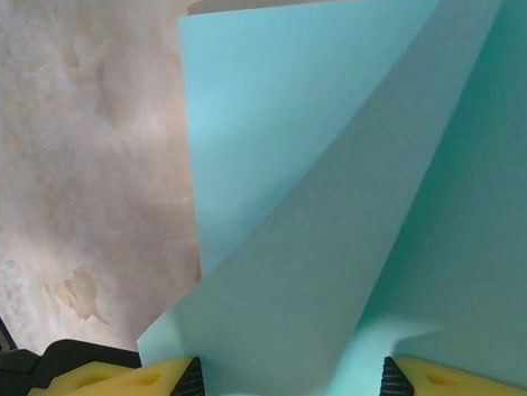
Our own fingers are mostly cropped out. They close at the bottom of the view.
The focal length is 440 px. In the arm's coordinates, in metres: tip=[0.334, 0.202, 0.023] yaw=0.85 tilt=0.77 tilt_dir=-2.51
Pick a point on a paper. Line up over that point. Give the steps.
Paper: pixel (270, 319)
Going straight down, the gripper lands at: (302, 372)
Offset right in the picture: about -0.005 m
Offset up in the picture: about 0.013 m
Picture right, in the arm's axes = (cos(yaw), sin(yaw)) = (cos(0.85), sin(0.85)) = (0.660, 0.751)
Picture up, in the arm's axes = (-sin(yaw), cos(yaw)) = (-0.751, 0.660)
Move = offset right * picture right + offset up * picture up = -0.005 * (0.660, 0.751) + 0.013 * (-0.751, 0.660) = (-0.013, 0.005) m
New position = tip + move = (0.334, 0.202) + (-0.013, 0.005) = (0.321, 0.207) m
Distance to move = sqrt((-0.013)^2 + 0.005^2) = 0.014 m
Lined up before moving (within 0.02 m)? 0.014 < 0.02, so yes
